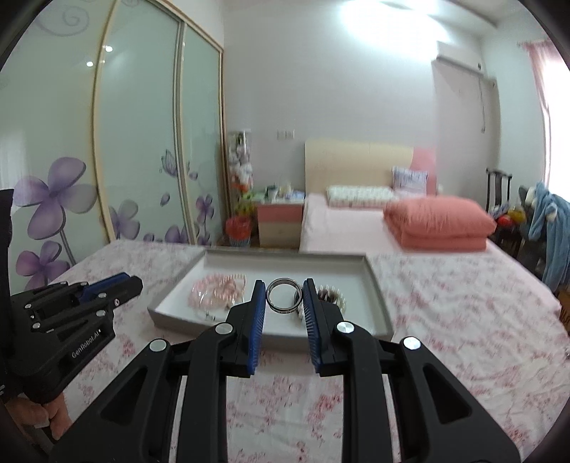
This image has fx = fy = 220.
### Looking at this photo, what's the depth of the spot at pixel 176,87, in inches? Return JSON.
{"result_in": 49.2}

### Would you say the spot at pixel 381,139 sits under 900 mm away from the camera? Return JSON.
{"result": false}

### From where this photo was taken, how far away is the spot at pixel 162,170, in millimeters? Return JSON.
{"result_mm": 1309}

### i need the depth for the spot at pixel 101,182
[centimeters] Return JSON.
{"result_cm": 74.7}

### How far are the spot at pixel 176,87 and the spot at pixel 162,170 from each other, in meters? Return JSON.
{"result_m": 0.674}

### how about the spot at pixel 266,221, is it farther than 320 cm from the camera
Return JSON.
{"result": false}

